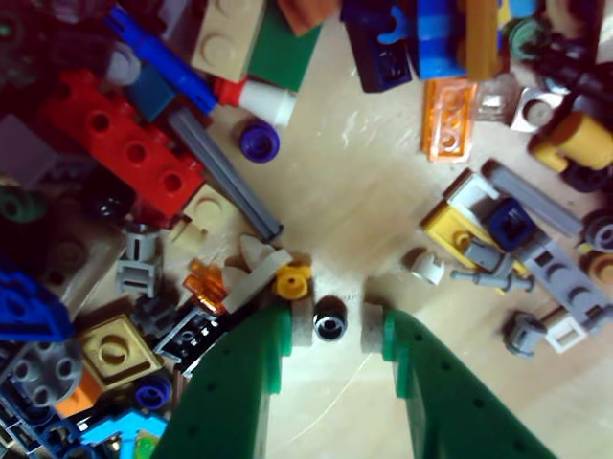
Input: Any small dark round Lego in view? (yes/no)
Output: Yes
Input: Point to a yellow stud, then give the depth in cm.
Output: (292, 280), 13cm
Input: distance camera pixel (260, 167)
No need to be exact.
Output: 12cm
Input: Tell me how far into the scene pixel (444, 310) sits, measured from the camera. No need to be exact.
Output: 14cm
